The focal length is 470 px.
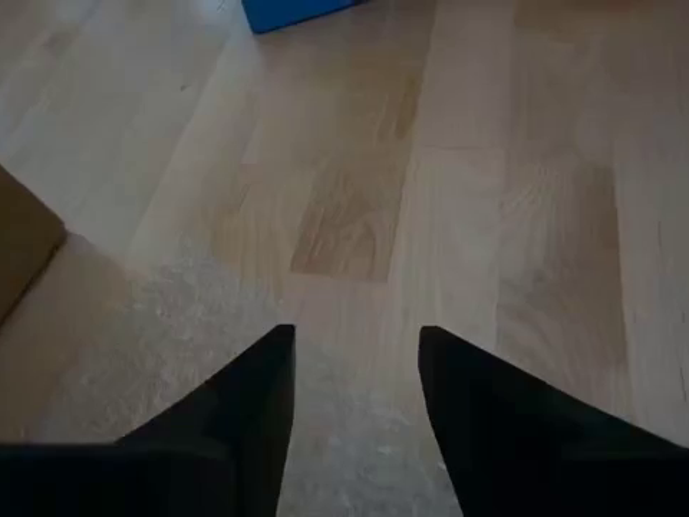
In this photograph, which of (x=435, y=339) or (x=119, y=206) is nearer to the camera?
(x=435, y=339)

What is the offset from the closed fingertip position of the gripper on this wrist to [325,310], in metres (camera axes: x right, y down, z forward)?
(-0.011, 0.001, 0.080)

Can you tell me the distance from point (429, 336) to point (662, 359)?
0.108 metres

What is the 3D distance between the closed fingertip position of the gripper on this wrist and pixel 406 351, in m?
0.071

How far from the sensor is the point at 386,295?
0.620ft

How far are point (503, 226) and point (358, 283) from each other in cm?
6.5

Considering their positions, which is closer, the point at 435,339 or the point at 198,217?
the point at 435,339

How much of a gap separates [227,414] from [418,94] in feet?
0.712

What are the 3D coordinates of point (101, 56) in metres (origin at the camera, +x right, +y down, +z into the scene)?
(-0.171, -0.142, 0.314)

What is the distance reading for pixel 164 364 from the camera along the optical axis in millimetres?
189

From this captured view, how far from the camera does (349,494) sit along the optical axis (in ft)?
0.503

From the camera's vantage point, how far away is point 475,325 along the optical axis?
0.581 ft

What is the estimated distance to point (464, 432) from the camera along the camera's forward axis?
82 mm

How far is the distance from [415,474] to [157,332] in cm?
12.0

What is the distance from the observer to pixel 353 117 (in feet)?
0.798

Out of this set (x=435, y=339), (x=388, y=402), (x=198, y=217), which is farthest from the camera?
(x=198, y=217)

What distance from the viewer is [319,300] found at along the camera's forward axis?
0.631ft

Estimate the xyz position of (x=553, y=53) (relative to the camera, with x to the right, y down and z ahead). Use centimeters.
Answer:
(10.6, -10.4, 24.3)

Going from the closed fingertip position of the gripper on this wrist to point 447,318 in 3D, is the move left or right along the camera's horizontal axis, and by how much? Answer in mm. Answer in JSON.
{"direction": "right", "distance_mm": 36}

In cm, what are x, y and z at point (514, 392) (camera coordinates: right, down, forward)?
(2.6, 2.0, 7.2)

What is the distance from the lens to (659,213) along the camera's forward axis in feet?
0.623

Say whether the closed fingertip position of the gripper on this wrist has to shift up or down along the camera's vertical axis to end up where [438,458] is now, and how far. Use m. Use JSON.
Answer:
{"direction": "down", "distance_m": 0.046}

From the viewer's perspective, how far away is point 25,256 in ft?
0.700

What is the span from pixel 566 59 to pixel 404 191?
112 mm

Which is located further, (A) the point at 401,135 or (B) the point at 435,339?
(A) the point at 401,135

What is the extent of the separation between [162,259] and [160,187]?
0.153ft

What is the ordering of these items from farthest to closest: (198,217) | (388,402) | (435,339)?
(198,217) > (388,402) > (435,339)
